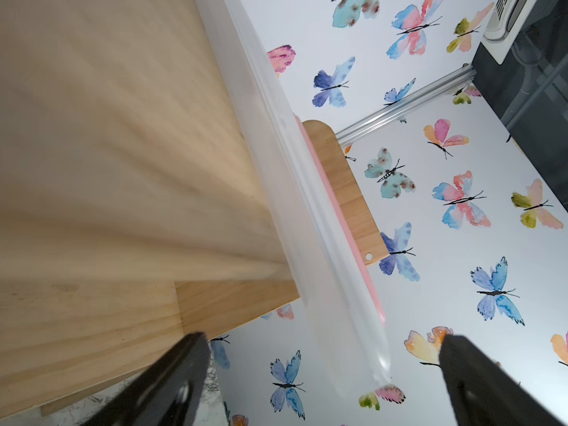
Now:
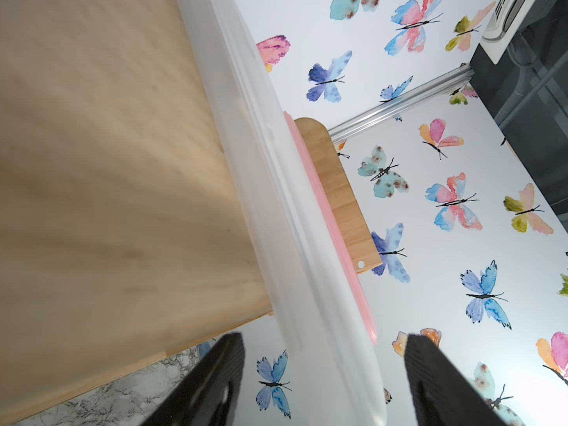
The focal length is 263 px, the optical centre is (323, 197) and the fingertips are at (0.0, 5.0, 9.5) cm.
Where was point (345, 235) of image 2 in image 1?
[352, 226]
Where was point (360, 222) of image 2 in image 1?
[367, 216]
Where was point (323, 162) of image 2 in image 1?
[330, 161]
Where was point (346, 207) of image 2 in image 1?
[353, 202]
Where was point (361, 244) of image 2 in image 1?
[368, 237]
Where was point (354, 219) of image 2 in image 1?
[360, 214]
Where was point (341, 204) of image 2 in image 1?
[348, 200]
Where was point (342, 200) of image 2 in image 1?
[349, 196]
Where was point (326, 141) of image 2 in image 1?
[332, 141]
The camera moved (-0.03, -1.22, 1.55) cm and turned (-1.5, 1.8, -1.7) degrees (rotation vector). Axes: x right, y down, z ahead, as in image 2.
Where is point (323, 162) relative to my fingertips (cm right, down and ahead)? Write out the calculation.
Same point in image 1: (330, 161)
Lens distortion: small
With the camera's turn undone = (330, 161) rotated by (1.5, -1.8, 1.7) degrees = (323, 154)
Parallax in y = 154 - 162 = -8 px, too small to triangulate
Estimated depth ≈ 32.4 cm
Right of the camera ≈ 0.0 cm
Down from the camera ≈ -4.1 cm
Offset = (right, down, depth) - fingertips = (0.0, -4.1, 32.4) - (0.0, 5.0, 9.5) = (0.0, -9.1, 22.9) cm
Is that point where the fingertips would close? no
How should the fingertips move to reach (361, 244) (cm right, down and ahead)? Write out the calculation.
Same point in image 1: (368, 237)
Lens distortion: small
With the camera's turn undone = (368, 237) rotated by (1.5, -1.8, 1.7) degrees = (358, 231)
Parallax in y = 231 - 244 = -13 px
Pixels from centre = 231 - 197 = 34 px
Depth = (focal length × move down - pixels from centre × move ahead) / parallax = (263 × (-1.22) - 34 × 1.55) / (-13) = (-320.86 - 52.7) / (-13) = -373.56 / (-13) = 28.7 cm
Right of the camera ≈ 4.1 cm
Down from the camera ≈ 4.8 cm
Offset = (right, down, depth) - fingertips = (4.1, 4.8, 28.7) - (0.0, 5.0, 9.5) = (4.1, -0.2, 19.2) cm
Is that point where the fingertips would close? no
